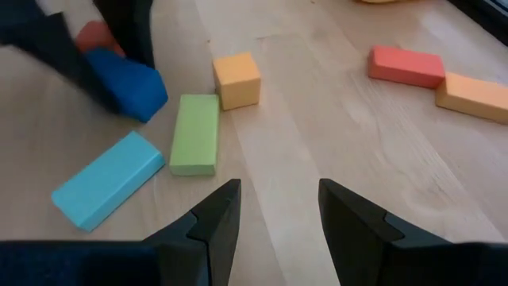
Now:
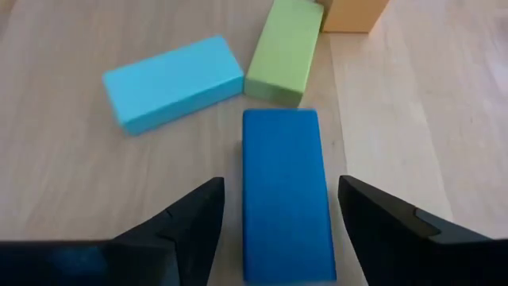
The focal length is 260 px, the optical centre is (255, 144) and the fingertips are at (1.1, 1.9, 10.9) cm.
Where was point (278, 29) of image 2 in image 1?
[186, 121]
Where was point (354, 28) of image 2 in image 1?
[246, 103]
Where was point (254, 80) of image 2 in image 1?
[175, 165]
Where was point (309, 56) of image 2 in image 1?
[213, 135]
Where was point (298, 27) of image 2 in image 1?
[202, 116]
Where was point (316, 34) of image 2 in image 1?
[216, 117]
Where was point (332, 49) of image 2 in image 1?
[234, 121]
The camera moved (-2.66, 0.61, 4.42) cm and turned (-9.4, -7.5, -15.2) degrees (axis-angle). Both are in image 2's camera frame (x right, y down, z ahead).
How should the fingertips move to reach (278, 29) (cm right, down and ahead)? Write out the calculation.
Same point in image 1: (186, 121)
Lens distortion: small
With the camera's turn undone = (186, 121) rotated by (9.4, 7.5, 15.2) degrees = (234, 65)
Shift in x = 234 − 278 = -44 px
Pixels from centre = 234 − 255 = -21 px
Depth = (focal length × move right − pixels from centre × move ahead) / shift = (260 × (-2.66) − (-21) × 4.42) / (-44) = (-691.6 − (-92.82)) / (-44) = -598.78 / (-44) = 13.6 cm
Right of the camera = (x − centre x) × depth / focal length = (278 − 255) × 13.6 / 260 = 1.2 cm
Down from the camera = (y − centre y) × depth / focal length = (29 − 144) × 13.6 / 260 = -6.0 cm
Offset = (right, down, depth) − fingertips = (1.2, -6.0, 13.6) − (1.1, 1.9, 10.9) = (0.1, -7.9, 2.7) cm
Would the fingertips close on that exact spot? no
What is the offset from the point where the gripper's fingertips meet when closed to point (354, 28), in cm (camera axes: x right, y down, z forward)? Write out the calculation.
Same point in image 1: (246, 103)
Lens distortion: small
With the camera's turn undone = (246, 103) rotated by (9.4, 7.5, 15.2) degrees = (298, 61)
Shift in x = 298 − 354 = -56 px
Pixels from centre = 298 − 255 = 43 px
Depth = (focal length × move right − pixels from centre × move ahead) / shift = (260 × (-2.66) − 43 × 4.42) / (-56) = (-691.6 − 190.06) / (-56) = -881.66 / (-56) = 15.7 cm
Right of the camera = (x − centre x) × depth / focal length = (354 − 255) × 15.7 / 260 = 6.0 cm
Down from the camera = (y − centre y) × depth / focal length = (28 − 144) × 15.7 / 260 = -7.0 cm
Offset = (right, down, depth) − fingertips = (6.0, -7.0, 15.7) − (1.1, 1.9, 10.9) = (4.9, -8.9, 4.8) cm
Would the fingertips close on that exact spot? no
